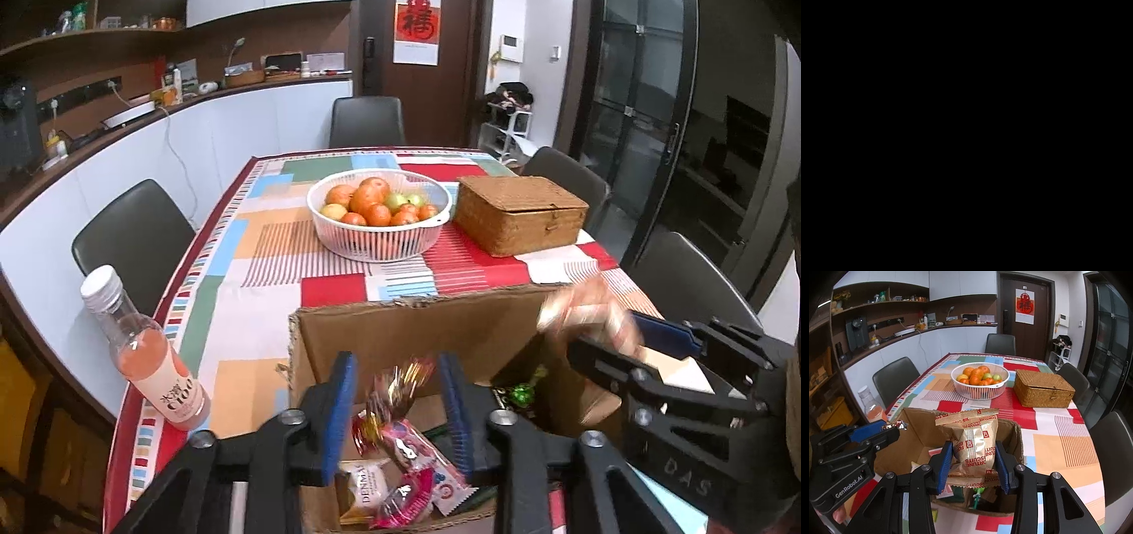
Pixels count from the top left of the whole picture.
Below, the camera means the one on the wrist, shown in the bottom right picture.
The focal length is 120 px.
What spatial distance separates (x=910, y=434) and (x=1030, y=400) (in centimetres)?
41.2

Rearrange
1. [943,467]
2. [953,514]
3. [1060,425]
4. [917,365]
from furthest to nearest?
[917,365] → [1060,425] → [953,514] → [943,467]

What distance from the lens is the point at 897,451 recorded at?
21.9 centimetres

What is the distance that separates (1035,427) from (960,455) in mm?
359

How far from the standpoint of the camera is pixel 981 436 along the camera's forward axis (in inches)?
4.15

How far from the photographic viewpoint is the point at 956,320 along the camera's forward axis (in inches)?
61.75

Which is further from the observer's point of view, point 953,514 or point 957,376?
point 957,376

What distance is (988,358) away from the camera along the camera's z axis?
931 mm

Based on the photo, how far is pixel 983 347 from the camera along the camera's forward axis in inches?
67.57

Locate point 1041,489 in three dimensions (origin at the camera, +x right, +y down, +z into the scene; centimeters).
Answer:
(4.5, 5.2, 6.1)

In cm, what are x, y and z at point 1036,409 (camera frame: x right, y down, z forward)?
(25.2, -0.4, 45.0)

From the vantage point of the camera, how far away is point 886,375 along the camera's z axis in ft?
2.23

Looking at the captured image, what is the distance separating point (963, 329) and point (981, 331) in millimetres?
257

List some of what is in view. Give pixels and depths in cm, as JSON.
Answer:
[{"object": "open cardboard box", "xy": [910, 432], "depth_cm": 26.6}]

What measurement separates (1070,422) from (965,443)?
0.49 metres

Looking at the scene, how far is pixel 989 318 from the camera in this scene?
5.170 feet

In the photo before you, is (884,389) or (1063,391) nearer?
(1063,391)

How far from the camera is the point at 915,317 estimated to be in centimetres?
149.5
